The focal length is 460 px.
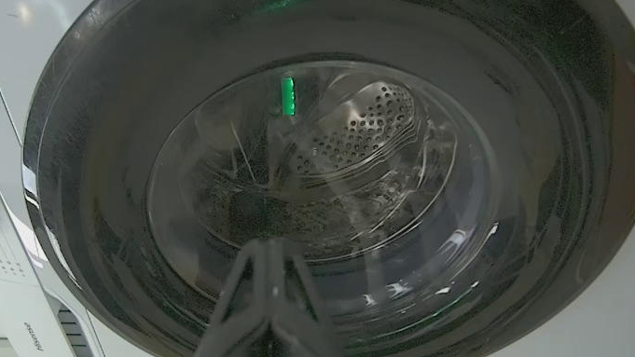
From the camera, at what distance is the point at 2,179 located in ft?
1.306

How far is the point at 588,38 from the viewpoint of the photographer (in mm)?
321

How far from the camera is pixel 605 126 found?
0.361 metres

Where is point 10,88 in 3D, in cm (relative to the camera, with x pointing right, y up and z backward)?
(-24.1, 7.2, -34.5)

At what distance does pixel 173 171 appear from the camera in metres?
0.389

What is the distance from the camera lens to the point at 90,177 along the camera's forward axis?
0.347 m

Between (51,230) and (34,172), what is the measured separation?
0.201ft

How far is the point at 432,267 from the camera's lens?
1.598 feet

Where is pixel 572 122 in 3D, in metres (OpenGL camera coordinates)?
(0.183, 0.039, -0.361)

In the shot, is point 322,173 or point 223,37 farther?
point 322,173

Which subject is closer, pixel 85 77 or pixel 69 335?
pixel 85 77

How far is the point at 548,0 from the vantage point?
303mm

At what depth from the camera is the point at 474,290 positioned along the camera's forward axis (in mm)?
475

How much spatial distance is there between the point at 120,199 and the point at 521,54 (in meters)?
0.315

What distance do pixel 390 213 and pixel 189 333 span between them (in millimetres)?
248

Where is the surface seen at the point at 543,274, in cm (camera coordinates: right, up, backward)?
(21.1, -9.1, -45.2)

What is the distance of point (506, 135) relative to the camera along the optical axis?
0.375 metres

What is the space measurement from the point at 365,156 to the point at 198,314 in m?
0.239

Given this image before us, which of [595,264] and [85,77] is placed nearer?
[85,77]

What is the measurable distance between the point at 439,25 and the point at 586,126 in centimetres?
14.1

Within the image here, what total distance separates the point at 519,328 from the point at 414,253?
13.2 centimetres
